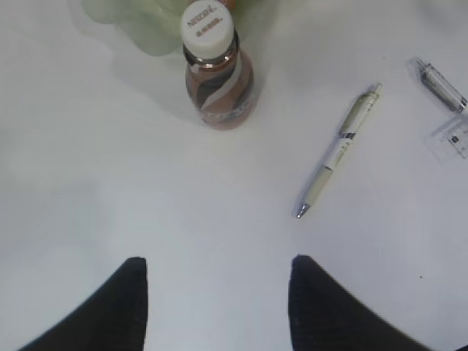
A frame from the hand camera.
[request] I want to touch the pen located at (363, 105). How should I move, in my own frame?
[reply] 139 mm to the right, 4 mm up and 275 mm forward
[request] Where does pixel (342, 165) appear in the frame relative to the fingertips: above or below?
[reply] above
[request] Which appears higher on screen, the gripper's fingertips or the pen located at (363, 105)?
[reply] the pen located at (363, 105)
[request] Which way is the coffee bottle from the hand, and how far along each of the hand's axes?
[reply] 3 mm to the right, 46 mm up and 176 mm forward
